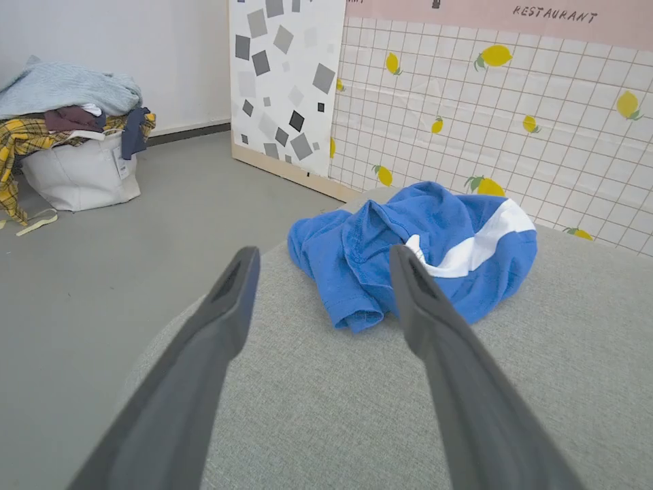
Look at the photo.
Q1. Estimate the distance between the camera and the white laundry bag at pixel (75, 169). A rough figure will do.
A1. 99 cm

Q2. How far does the garment at pixel (374, 251) lie from the point of view of this shot? A rough figure will do.
A2. 32 cm

Q3. Which is further off, pixel (260, 17) or pixel (556, 271)?
A3. pixel (260, 17)

